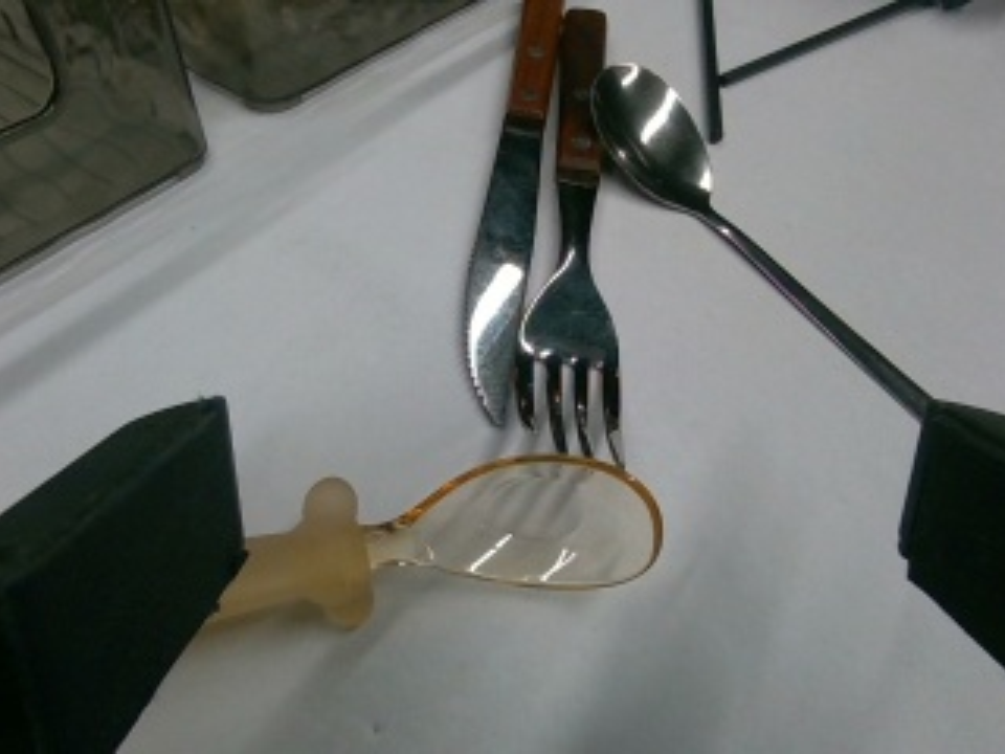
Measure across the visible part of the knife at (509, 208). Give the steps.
Real span ≈ 1.4 cm
Endpoints: (485, 205), (534, 213)
Apparent span = √((534 - 485)² + (213 - 205)²) = 50 px
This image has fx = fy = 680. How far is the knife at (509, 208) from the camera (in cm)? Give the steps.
Distance from the camera = focal length · real span / apparent span = 680 · 1.4 / 50 = 19.0 cm
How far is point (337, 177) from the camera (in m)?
0.196
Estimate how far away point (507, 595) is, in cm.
12.7
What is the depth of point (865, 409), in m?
0.162
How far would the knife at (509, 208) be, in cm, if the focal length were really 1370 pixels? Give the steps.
Distance from the camera = focal length · real span / apparent span = 1370 · 1.4 / 50 = 38.4 cm
